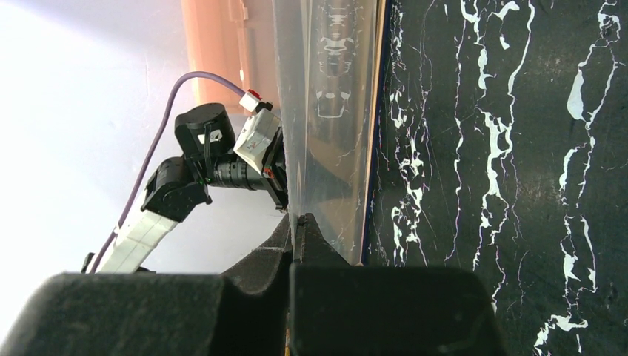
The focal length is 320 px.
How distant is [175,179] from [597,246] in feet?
1.417

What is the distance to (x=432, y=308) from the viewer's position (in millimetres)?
31

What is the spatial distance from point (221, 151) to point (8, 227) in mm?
708

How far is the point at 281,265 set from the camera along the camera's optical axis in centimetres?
8.3

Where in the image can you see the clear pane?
(326, 110)

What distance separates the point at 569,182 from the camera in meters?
0.190

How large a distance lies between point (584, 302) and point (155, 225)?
47.4cm

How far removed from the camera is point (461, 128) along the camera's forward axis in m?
0.267

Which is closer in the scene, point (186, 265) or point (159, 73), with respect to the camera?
point (159, 73)

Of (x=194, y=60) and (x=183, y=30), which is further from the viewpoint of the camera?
(x=183, y=30)

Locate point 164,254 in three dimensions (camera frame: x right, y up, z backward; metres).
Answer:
(-0.416, -0.203, -0.886)

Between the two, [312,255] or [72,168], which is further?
[72,168]

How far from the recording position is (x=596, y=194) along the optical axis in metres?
0.177

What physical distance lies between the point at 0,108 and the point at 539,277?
1002 millimetres

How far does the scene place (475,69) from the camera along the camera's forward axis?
244mm

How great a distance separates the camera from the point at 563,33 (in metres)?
0.183

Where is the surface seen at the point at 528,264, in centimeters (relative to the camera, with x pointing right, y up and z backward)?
(15.0, -5.8, -22.3)

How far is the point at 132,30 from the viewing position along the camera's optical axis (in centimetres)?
74.0
